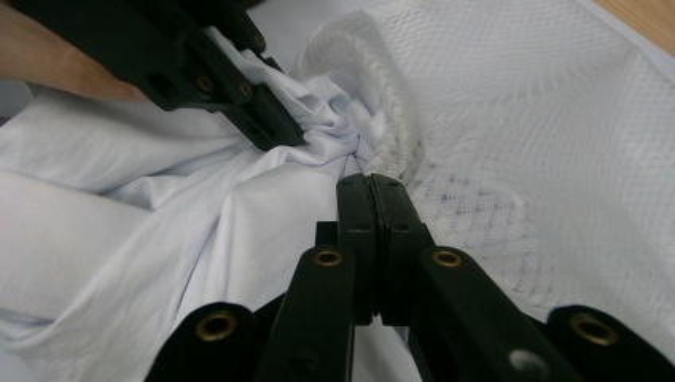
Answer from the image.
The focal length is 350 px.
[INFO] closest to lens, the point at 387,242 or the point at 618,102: the point at 387,242
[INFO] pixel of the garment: 120,198
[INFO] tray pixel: not in frame
